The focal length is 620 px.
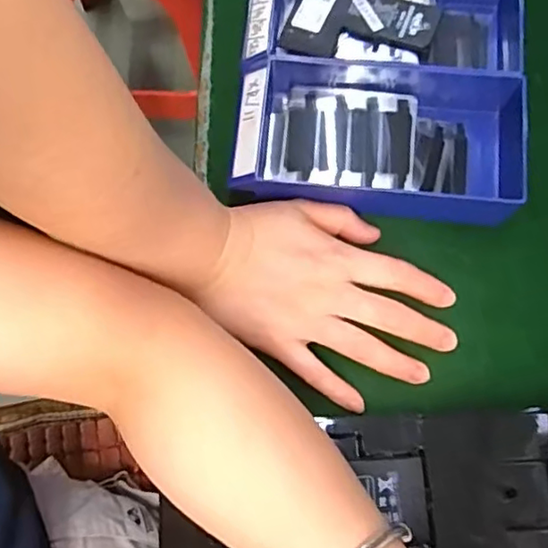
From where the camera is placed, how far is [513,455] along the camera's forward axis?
1.131 feet

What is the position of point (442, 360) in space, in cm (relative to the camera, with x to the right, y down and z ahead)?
(10.2, 5.4, 37.8)

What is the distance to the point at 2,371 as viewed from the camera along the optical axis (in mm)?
273

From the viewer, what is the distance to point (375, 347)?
0.367 metres

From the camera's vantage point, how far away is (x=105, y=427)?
0.643 meters

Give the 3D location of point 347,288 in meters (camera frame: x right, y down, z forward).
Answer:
(0.042, 0.009, 0.364)

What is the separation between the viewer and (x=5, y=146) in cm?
21.4

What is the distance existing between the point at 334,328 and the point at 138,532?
0.304 m

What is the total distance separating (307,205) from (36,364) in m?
0.188

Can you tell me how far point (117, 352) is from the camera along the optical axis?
288 mm

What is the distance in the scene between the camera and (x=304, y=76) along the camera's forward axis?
0.410 m

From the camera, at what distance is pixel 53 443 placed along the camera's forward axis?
63.7 centimetres

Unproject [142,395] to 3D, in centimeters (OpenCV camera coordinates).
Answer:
(-6.6, 6.1, 30.1)

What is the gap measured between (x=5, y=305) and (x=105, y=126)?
0.289 feet

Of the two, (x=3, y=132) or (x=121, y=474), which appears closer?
(x=3, y=132)

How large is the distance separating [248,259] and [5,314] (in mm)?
146

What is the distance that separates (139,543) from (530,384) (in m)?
0.352

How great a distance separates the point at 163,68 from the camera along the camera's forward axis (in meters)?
1.474

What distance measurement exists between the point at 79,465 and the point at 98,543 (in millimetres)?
131
